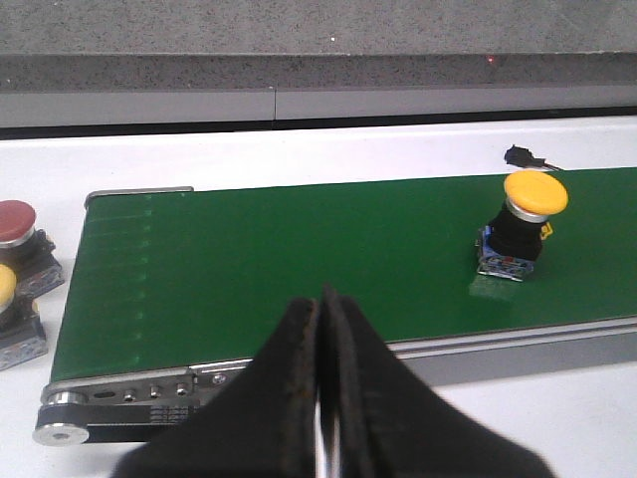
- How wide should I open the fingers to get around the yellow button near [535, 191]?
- 0.037 metres wide.
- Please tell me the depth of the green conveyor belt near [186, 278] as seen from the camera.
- Approximately 0.327 metres.
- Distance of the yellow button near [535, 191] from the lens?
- Approximately 0.313 metres.
